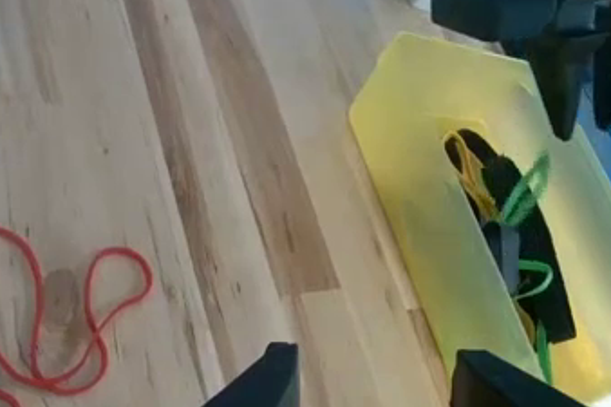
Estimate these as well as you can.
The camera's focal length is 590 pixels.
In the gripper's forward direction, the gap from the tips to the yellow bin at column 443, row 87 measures thirty-seven centimetres.
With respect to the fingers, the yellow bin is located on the right.
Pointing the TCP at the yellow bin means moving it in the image up.
